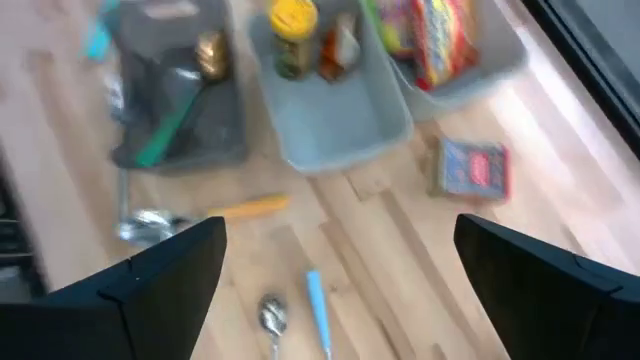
From the viewpoint of this photo, the yellow-lidded jar near [292, 64] is 38.8 centimetres away.
The along-axis distance from the fingertips to the metal spoon near [272, 308] works out to 19.0 centimetres.
The up/down move of the end effector in its own frame that lines it up with the yellow-lidded jar near [292, 64] is 4.5 centimetres up.
The off-center distance of the yellow-lidded jar near [292, 64] from the gripper centerline is 4.2 centimetres to the left.
The metal spoon near [272, 308] is positioned to the gripper's left.
